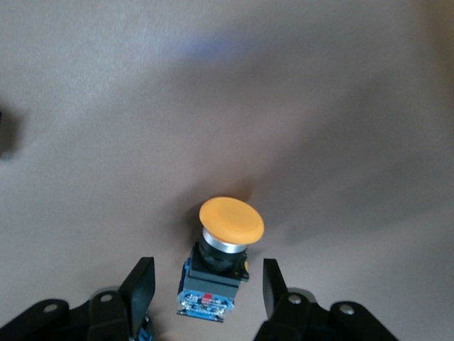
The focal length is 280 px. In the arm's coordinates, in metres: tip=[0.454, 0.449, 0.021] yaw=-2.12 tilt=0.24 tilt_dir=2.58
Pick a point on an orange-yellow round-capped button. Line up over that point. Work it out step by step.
Orange-yellow round-capped button: pixel (232, 222)
Spot straight below the gripper: (211, 268)
Gap right in the image ≈ 0.013 m
Gap up in the image ≈ 0.031 m
Image right, in the arm's axes = (cos(yaw), sin(yaw)) = (cos(-2.12), sin(-2.12)) = (-0.522, -0.853)
Image up, in the arm's axes = (-sin(yaw), cos(yaw)) = (0.853, -0.522)
Move = gap right · image right + gap up · image up = 0.013 · (-0.522, -0.853) + 0.031 · (0.853, -0.522) = (0.020, -0.027) m
Goal = tip + move = (0.454, 0.449) + (0.020, -0.027) = (0.474, 0.422) m
Length of the move = √(0.020² + (-0.027)²) = 0.034 m
Lined up already (within 0.02 m)? 0.034 ≥ 0.02, so no
